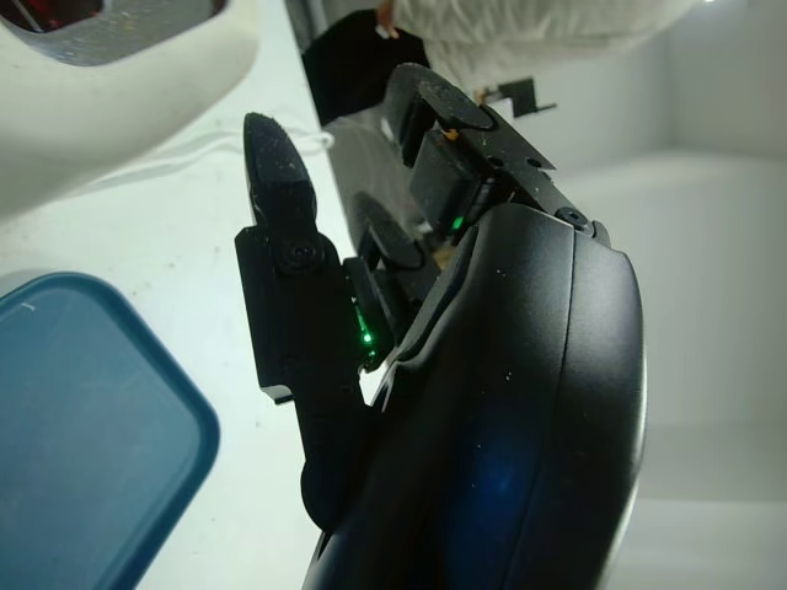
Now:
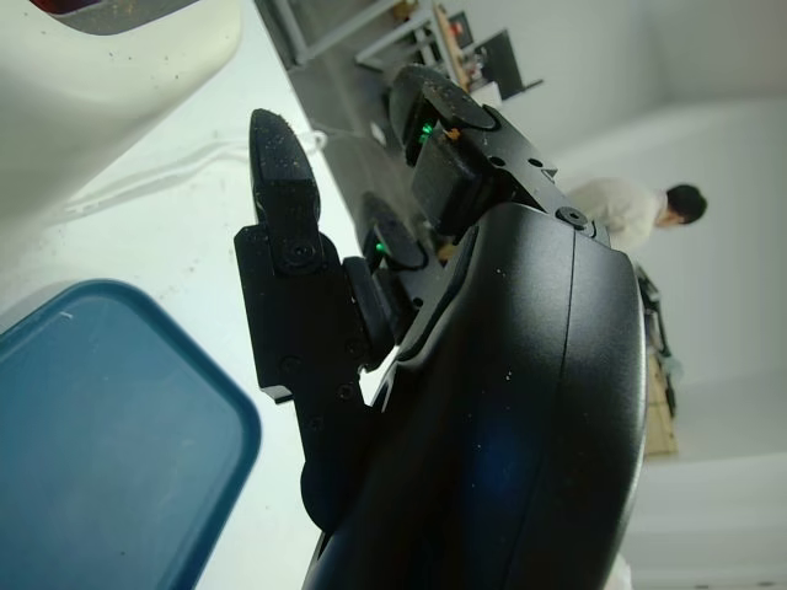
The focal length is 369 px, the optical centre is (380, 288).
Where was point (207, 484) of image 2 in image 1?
[154, 493]
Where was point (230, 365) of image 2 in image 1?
[194, 368]
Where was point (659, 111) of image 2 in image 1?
[663, 154]
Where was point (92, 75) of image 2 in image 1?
[71, 115]
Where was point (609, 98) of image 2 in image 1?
[617, 134]
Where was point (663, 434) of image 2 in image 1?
hidden
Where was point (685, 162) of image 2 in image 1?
[679, 209]
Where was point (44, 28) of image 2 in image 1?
[17, 61]
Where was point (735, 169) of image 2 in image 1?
[726, 222]
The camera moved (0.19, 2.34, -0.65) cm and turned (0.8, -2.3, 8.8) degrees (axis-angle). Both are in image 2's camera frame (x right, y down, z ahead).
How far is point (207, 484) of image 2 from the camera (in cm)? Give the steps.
Same point in image 1: (154, 493)
Lens distortion: small
With the camera's turn undone = (154, 493) rotated by (-0.8, 2.3, -8.8) degrees = (206, 526)
Disparity in y = 526 - 484 = 42 px
Pixels from centre = 526 - 288 = 238 px
Depth = (focal length * move down - pixels from centre * move ahead) / disparity = (369 * 2.34 - 238 * (-0.65)) / 42 = (863.46 - (-154.7)) / 42 = 1018.16 / 42 = 24.2 cm
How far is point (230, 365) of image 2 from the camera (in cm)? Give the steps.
Same point in image 1: (194, 368)
Lens distortion: small
With the camera's turn undone = (194, 368) rotated by (-0.8, 2.3, -8.8) degrees = (226, 398)
Disparity in y = 398 - 365 = 33 px
Pixels from centre = 398 - 288 = 110 px
Depth = (focal length * move down - pixels from centre * move ahead) / disparity = (369 * 2.34 - 110 * (-0.65)) / 33 = (863.46 - (-71.5)) / 33 = 934.96 / 33 = 28.3 cm
